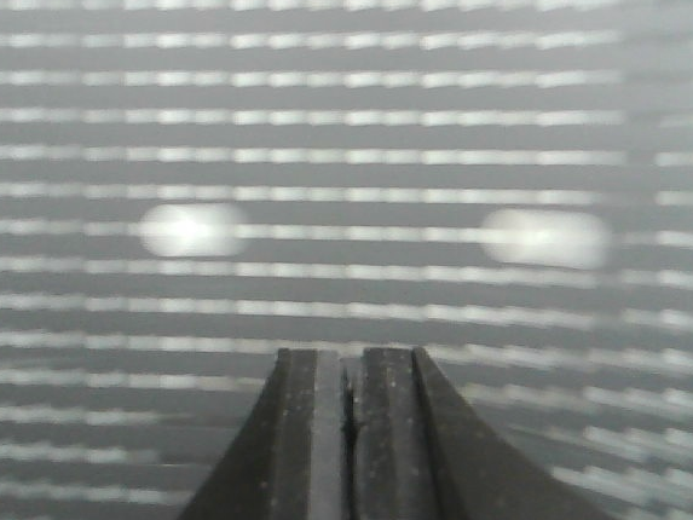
- Distance from camera to the point at column 279, row 82: does it exceed 10 centimetres? True or false?
= True
- Work out how far the point at column 526, row 466 is from the camera's viewpoint. [cm] Leave out the unit.
= 7.5
- Please tell me the depth of the point at column 466, row 281 as seen from the camera. [cm] Leave out the unit.
= 24.6
- Judge whether the point at column 596, row 419 lies more than 10 centimetres away from the camera. True or false?
= True
